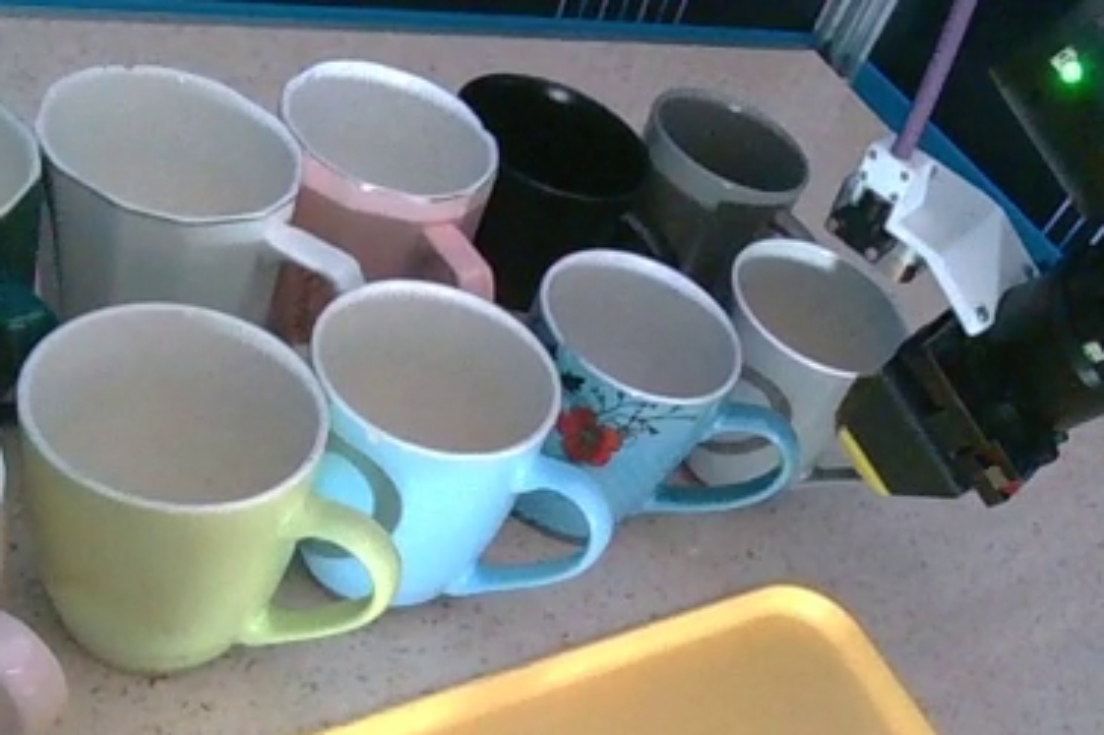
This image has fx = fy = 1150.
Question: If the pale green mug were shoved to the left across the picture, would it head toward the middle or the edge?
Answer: the edge

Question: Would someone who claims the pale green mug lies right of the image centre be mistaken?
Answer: yes

